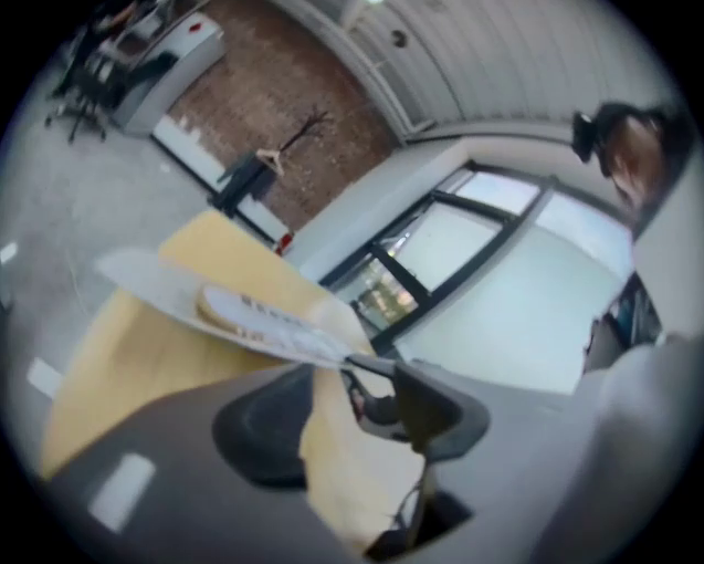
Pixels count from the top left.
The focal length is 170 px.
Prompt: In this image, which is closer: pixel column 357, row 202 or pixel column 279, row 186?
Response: pixel column 357, row 202

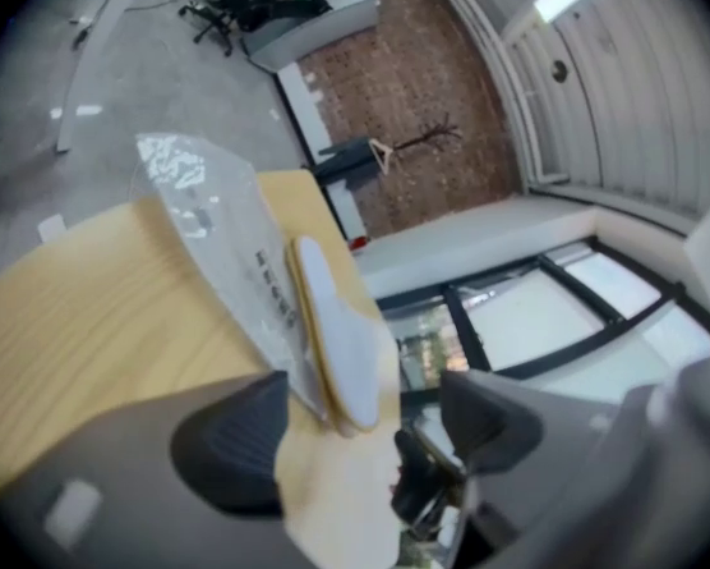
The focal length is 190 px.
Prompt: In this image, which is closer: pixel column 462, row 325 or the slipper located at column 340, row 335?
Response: slipper located at column 340, row 335

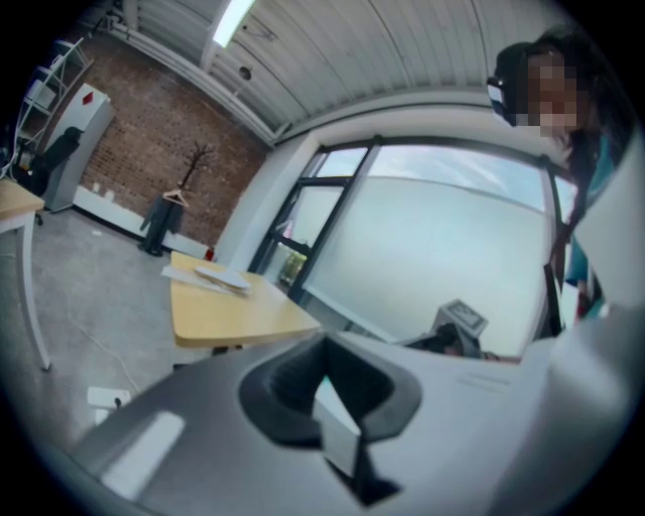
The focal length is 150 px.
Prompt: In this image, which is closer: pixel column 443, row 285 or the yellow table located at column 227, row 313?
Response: yellow table located at column 227, row 313

